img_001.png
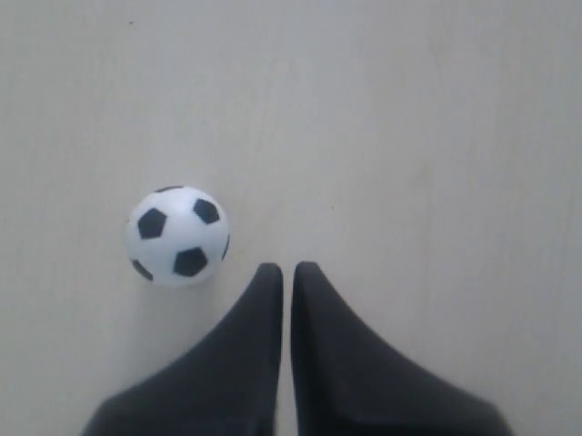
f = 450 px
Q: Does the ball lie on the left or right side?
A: left
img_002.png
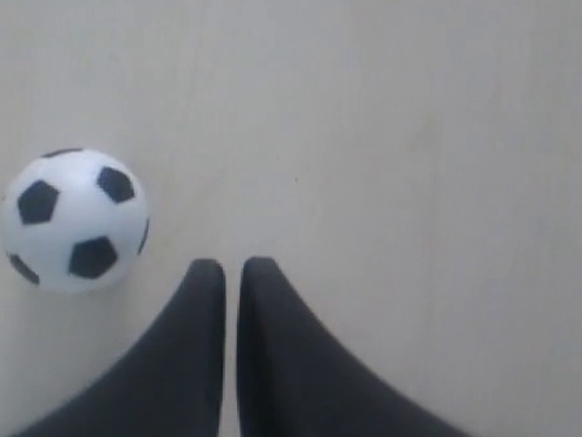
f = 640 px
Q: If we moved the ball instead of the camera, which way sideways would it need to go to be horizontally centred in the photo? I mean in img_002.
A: right
